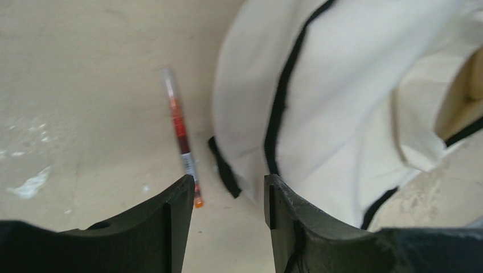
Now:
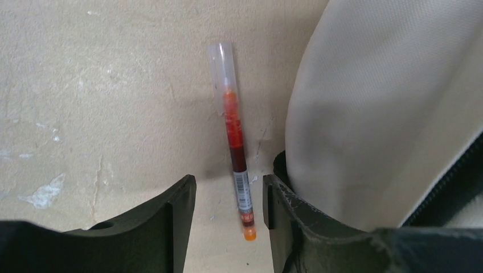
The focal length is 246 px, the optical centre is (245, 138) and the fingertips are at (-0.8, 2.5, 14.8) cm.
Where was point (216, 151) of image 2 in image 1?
[163, 138]
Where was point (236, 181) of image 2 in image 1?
[182, 160]
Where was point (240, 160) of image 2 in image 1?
[185, 145]
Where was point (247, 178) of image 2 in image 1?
[192, 158]
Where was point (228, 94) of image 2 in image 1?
[172, 100]
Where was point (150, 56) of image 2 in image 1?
[117, 78]
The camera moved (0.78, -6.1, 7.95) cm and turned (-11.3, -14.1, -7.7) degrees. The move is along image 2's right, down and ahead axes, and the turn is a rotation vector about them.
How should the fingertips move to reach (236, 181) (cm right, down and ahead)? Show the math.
Match in image 1: (182, 160)
Lens distortion: small
Corrected for the turn = (182, 160) rotated by (11.3, 14.1, 7.7) degrees = (245, 107)
Disparity in y = 107 − 181 = -74 px
Pixels from centre = 107 − 138 = -31 px
Depth = (focal length × move down − pixels from centre × move ahead) / disparity = (246 × (-6.1) − (-31) × 7.95) / (-74) = (-1500.6 − (-246.45)) / (-74) = -1254.15 / (-74) = 16.9 cm
Right of the camera = (x − centre x) × depth / focal length = (236 − 245) × 16.9 / 246 = -0.6 cm
Down from the camera = (y − centre y) × depth / focal length = (181 − 138) × 16.9 / 246 = 3.0 cm
From the fingertips = (right, down, depth) − fingertips = (-0.6, 3.0, 16.9) − (-0.8, 2.5, 14.8) = (0.2, 0.5, 2.1) cm
Would closing now pinch that exact spot? no
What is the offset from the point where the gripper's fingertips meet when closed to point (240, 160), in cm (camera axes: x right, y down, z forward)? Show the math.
Match in image 1: (185, 145)
Lens distortion: small
Corrected for the turn = (185, 145) rotated by (11.3, 14.1, 7.7) degrees = (249, 92)
Disparity in y = 92 − 160 = -68 px
Pixels from centre = 92 − 138 = -46 px
Depth = (focal length × move down − pixels from centre × move ahead) / disparity = (246 × (-6.1) − (-46) × 7.95) / (-68) = (-1500.6 − (-365.7)) / (-68) = -1134.9 / (-68) = 16.7 cm
Right of the camera = (x − centre x) × depth / focal length = (240 − 245) × 16.7 / 246 = -0.3 cm
Down from the camera = (y − centre y) × depth / focal length = (160 − 138) × 16.7 / 246 = 1.5 cm
From the fingertips = (right, down, depth) − fingertips = (-0.3, 1.5, 16.7) − (-0.8, 2.5, 14.8) = (0.5, -1.0, 1.9) cm
Would closing now pinch that exact spot? no
